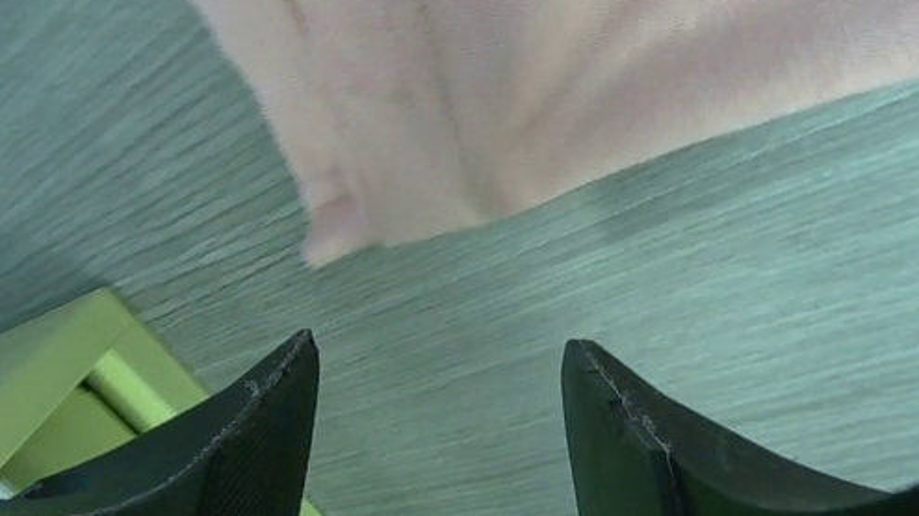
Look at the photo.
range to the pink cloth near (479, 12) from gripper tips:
6.8 cm
